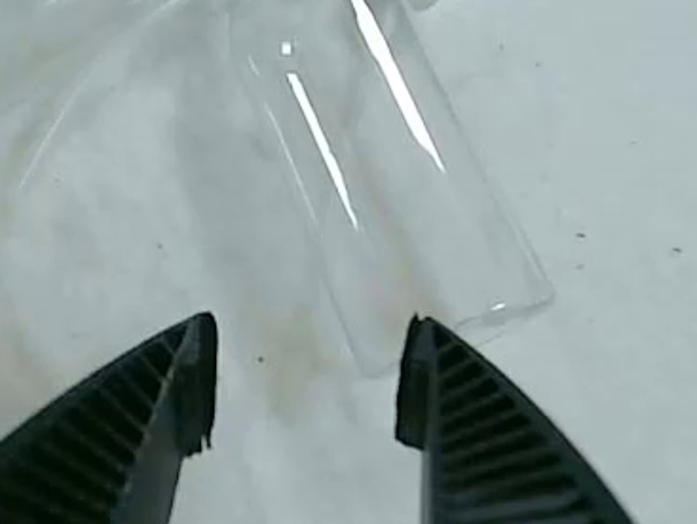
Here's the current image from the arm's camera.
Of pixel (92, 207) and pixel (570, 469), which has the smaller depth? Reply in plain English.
Weighing pixel (92, 207) against pixel (570, 469) for camera distance, the nearer is pixel (570, 469).
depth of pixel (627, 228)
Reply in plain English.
The image puts pixel (627, 228) at a depth of 22.9 centimeters.
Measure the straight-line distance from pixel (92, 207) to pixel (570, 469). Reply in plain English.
The distance from pixel (92, 207) to pixel (570, 469) is 12.9 centimeters.
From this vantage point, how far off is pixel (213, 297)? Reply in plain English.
The estimated depth of pixel (213, 297) from the camera is 19.1 centimeters.
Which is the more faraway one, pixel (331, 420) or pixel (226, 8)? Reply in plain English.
From the camera's viewpoint, the farther of pixel (331, 420) and pixel (226, 8) is pixel (226, 8).
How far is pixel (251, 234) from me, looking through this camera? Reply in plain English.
From the viewpoint of this photo, pixel (251, 234) is 20.0 centimeters away.
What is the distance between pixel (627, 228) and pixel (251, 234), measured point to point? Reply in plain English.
Measured in 3D, the distance from pixel (627, 228) to pixel (251, 234) is 9.9 centimeters.
